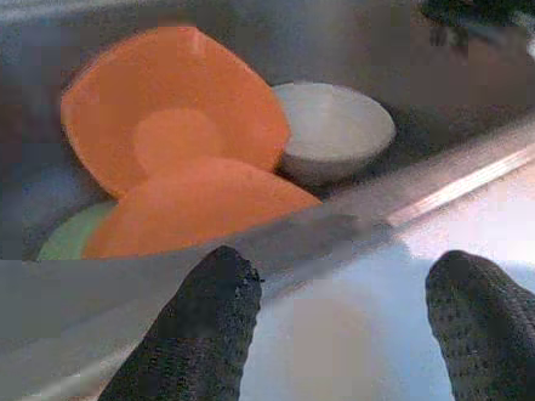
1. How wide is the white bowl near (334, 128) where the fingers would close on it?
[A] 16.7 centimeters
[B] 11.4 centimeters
B
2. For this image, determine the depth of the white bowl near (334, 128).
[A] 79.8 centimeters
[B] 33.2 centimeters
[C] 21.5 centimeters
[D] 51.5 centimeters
D
